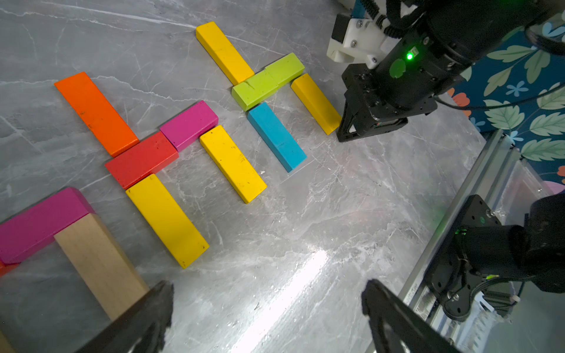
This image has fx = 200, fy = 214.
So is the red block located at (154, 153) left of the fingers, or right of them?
left
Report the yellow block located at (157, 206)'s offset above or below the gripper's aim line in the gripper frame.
down 0.9 inches
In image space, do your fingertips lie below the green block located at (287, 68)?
yes
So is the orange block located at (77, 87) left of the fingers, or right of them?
left
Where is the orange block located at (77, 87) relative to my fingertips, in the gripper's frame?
left 7.9 inches; up 2.9 inches; forward 6.2 inches
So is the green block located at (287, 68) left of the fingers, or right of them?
right
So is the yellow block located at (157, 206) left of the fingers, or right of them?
left
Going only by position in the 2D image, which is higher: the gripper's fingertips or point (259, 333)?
the gripper's fingertips
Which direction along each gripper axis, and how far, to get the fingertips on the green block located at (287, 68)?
right 0.8 inches; up 3.6 inches; forward 10.4 inches
